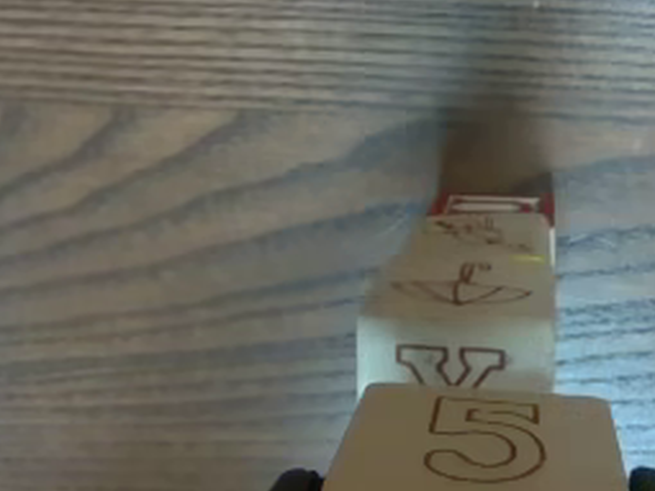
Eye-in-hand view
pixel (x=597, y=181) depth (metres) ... 0.20
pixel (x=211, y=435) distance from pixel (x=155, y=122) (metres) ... 0.09
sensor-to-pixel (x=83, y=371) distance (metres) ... 0.25
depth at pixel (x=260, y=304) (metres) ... 0.23
